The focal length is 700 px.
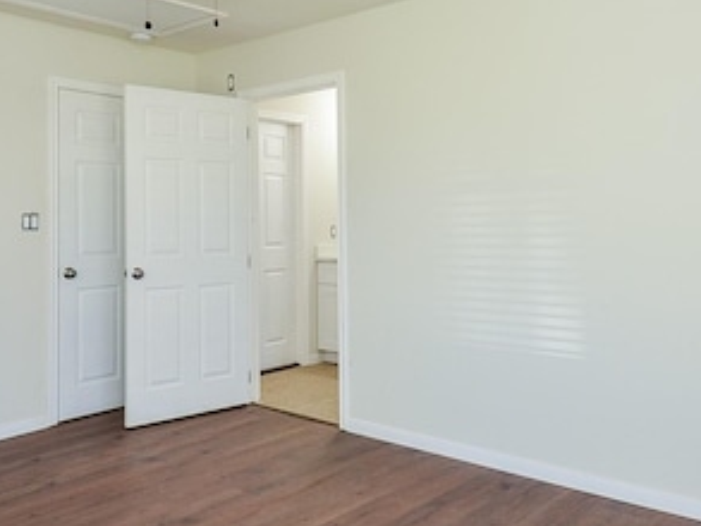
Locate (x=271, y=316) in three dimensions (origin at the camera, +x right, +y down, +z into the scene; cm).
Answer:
(-69, 47, 604)

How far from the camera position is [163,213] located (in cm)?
449

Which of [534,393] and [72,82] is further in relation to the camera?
[72,82]

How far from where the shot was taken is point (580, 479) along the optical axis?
3419 millimetres

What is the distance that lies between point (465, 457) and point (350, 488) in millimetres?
740

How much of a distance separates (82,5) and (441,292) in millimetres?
2573

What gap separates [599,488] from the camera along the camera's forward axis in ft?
11.0

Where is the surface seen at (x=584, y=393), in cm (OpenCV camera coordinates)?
(111, 62, 340)

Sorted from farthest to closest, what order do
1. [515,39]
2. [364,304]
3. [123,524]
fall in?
[364,304] → [515,39] → [123,524]

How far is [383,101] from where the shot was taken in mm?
4118

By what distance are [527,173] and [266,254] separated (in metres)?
2.96

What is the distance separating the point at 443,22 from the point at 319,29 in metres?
0.93

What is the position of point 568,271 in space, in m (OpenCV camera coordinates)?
(1.04, 0.04, 3.42)

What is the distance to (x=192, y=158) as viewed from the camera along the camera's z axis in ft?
15.2

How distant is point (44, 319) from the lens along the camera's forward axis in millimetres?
4335

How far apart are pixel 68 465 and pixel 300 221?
3073mm

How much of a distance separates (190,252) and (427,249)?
1630 millimetres

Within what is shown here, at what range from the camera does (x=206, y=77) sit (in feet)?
16.9

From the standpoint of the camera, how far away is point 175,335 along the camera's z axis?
4560 mm

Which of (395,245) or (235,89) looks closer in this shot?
(395,245)

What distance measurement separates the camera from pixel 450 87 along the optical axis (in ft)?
12.5

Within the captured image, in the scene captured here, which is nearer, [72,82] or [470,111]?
[470,111]

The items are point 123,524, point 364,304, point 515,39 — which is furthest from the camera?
point 364,304
